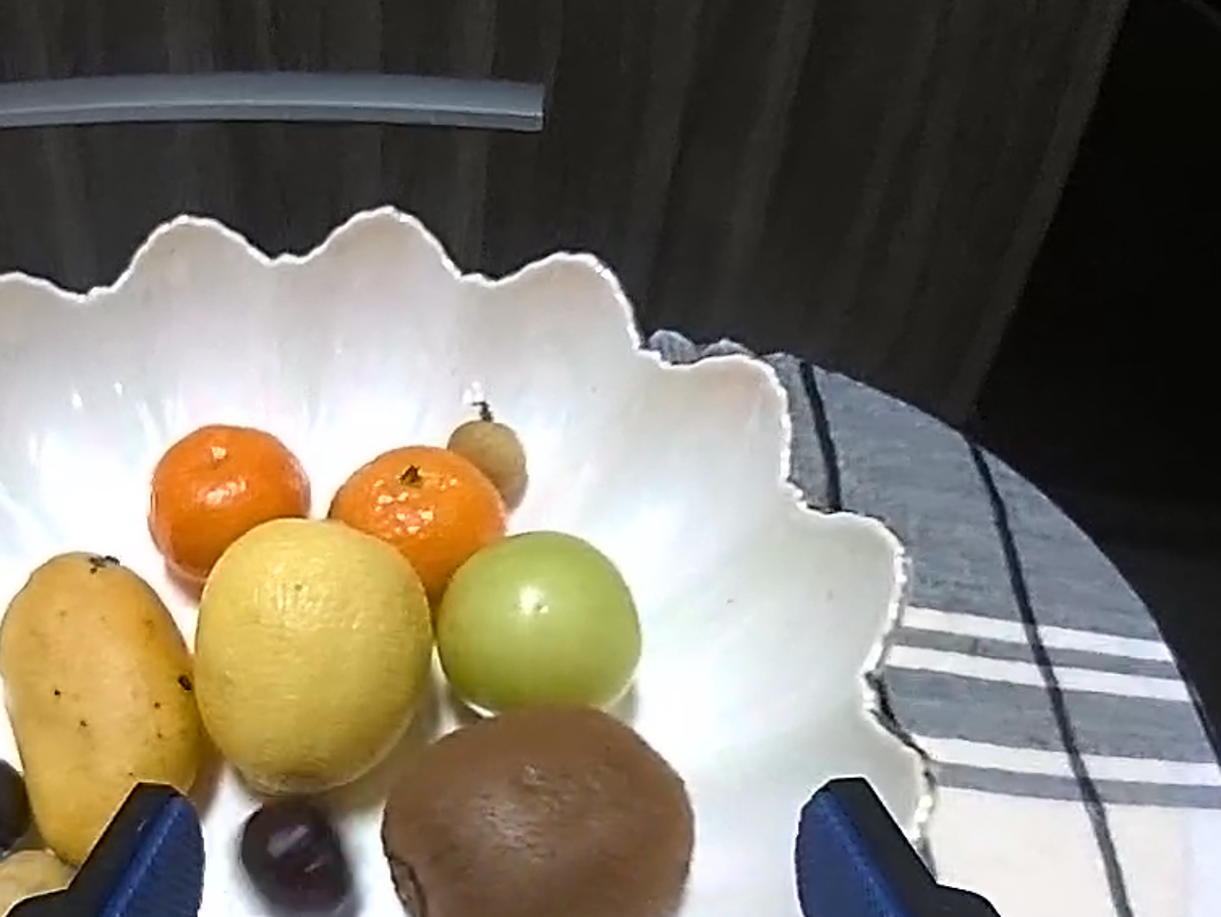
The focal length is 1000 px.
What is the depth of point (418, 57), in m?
0.642
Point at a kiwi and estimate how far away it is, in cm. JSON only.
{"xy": [541, 833], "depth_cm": 18.0}
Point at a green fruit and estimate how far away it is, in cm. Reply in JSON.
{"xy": [541, 622], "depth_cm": 21.9}
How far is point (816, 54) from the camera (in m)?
0.622
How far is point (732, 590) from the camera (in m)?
0.245
